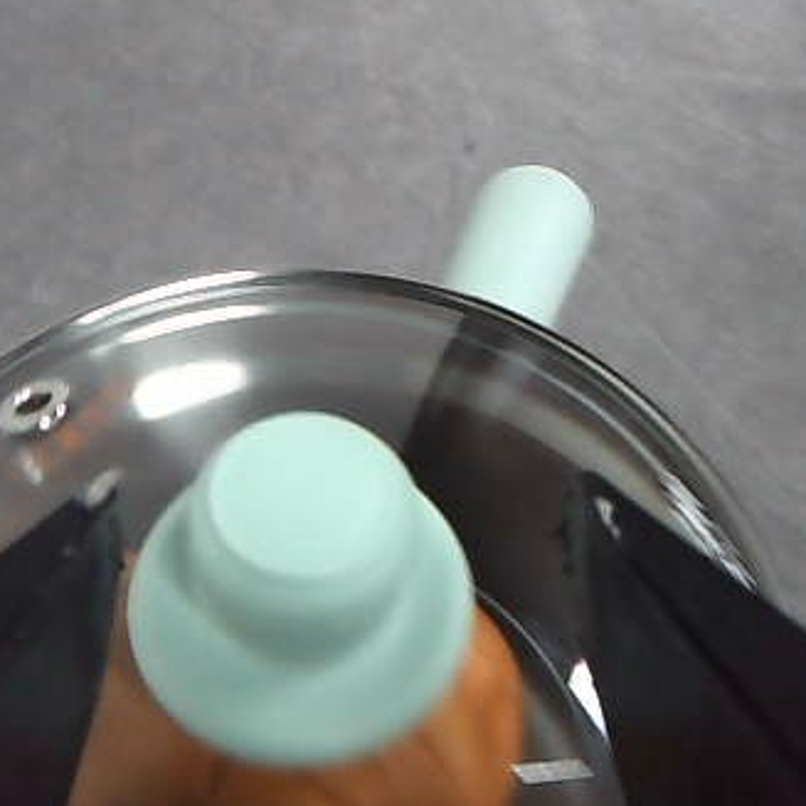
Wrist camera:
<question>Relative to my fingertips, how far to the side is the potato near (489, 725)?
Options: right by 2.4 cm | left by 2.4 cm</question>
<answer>right by 2.4 cm</answer>
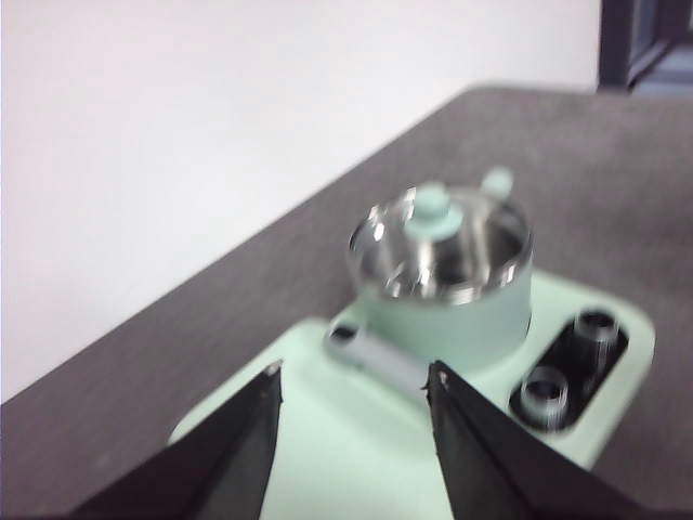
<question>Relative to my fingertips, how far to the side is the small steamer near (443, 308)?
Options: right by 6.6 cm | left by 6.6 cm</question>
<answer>right by 6.6 cm</answer>
